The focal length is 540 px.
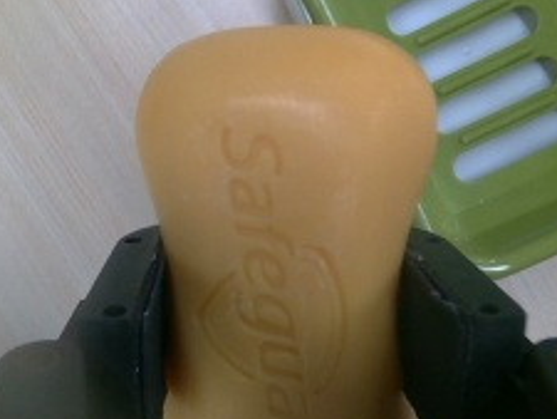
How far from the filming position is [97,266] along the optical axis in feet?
0.625

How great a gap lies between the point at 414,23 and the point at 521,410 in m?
0.143

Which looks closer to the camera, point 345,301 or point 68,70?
point 345,301

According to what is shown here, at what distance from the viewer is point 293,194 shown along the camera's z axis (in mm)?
66

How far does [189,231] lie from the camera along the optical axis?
7.0 centimetres

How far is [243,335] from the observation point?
0.069 metres

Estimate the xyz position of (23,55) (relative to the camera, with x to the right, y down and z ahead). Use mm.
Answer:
(-91, -55, 187)

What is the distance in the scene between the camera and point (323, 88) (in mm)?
67

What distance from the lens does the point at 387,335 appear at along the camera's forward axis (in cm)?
7.5

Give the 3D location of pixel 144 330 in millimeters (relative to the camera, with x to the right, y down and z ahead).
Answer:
(-17, 15, 66)

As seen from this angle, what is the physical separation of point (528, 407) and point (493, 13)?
14.9cm

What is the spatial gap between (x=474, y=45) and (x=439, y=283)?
13.1 cm

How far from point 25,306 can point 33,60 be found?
0.089 m

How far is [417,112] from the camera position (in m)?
0.071

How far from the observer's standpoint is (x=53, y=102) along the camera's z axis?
18.8 centimetres

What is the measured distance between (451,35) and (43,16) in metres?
0.140

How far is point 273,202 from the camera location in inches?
2.62

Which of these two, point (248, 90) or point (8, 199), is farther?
point (8, 199)

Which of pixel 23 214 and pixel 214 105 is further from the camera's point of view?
pixel 23 214

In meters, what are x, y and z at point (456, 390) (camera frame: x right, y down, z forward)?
(0.022, 0.023, 0.068)

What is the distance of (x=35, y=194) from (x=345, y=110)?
0.512 ft
